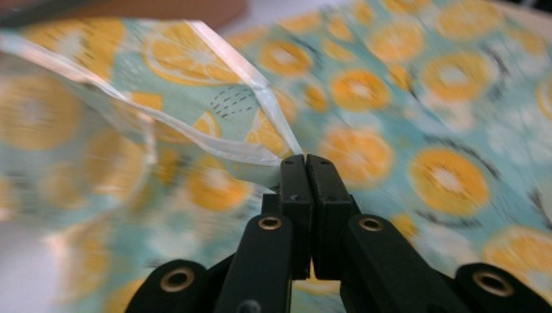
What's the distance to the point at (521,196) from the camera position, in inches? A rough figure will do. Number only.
7
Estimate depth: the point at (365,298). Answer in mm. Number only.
62
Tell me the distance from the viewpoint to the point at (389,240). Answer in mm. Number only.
62
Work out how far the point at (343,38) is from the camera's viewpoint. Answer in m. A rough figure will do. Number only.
0.27
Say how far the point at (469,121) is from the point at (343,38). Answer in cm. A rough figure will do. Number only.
13
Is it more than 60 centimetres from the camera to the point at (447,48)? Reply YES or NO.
NO
